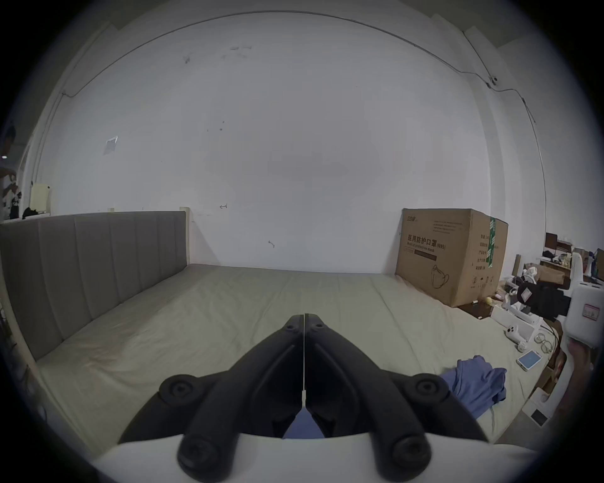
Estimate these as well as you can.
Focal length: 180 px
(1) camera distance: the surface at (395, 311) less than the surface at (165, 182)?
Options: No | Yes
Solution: Yes
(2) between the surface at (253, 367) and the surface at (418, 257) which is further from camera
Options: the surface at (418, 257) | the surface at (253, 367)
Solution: the surface at (418, 257)
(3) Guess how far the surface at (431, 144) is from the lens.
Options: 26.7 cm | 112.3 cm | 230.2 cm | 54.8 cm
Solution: 112.3 cm
